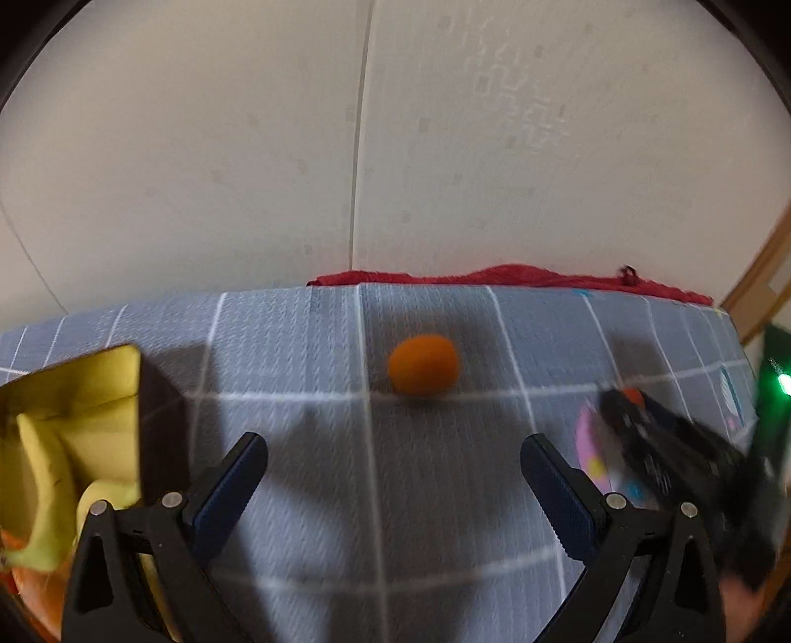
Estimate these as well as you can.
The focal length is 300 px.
The width across the orange at (x=424, y=365) works out to 0.04 metres.
Of the orange at (x=424, y=365) and the red towel at (x=509, y=273), the lower depth value goes to the orange.
